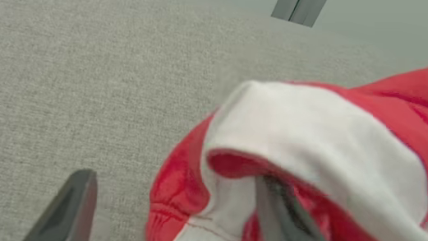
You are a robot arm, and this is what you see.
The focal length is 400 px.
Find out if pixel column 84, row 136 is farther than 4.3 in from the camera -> Yes.
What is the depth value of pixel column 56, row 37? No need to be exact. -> 9 in.
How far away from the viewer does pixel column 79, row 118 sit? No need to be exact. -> 7 in.
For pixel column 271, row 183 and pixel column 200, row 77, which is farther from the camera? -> Pixel column 200, row 77.
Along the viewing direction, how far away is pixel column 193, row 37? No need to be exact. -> 11 in.
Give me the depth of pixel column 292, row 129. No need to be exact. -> 4 in.
